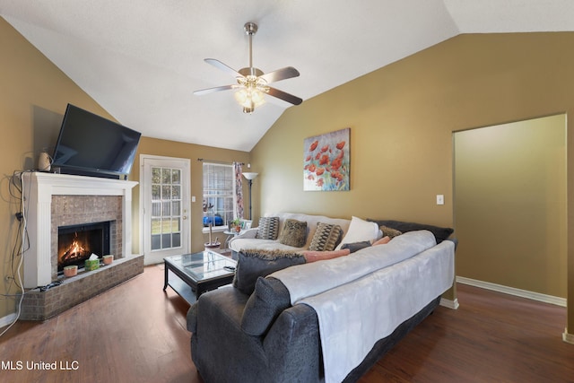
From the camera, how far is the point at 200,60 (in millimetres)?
2984

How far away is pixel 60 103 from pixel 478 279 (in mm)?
5800

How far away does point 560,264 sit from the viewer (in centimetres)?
264

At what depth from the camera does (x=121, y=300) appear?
111 inches

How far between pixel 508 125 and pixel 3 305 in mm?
5851

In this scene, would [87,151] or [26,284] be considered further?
[87,151]

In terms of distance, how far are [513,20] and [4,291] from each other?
210 inches

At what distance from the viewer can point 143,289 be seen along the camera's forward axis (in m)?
3.18

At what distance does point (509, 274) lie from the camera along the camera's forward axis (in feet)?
9.74

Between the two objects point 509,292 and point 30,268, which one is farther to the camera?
point 509,292

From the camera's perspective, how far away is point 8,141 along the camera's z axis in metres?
2.33

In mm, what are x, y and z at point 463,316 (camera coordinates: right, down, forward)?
(1825, 1291, 2451)

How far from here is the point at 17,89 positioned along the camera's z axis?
7.87 feet

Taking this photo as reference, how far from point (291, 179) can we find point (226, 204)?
1.75m

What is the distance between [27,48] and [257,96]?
8.34ft

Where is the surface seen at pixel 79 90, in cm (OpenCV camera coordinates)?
(-275, -134, 313)

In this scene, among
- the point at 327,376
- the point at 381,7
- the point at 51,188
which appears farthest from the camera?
the point at 51,188

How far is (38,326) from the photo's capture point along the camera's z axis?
89.7 inches

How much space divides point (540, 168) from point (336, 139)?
244 cm

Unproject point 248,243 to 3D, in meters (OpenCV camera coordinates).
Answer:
(-0.63, 0.87, 3.94)

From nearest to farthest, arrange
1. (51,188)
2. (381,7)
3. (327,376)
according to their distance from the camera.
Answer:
(327,376), (381,7), (51,188)

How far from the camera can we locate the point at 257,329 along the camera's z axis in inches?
43.6
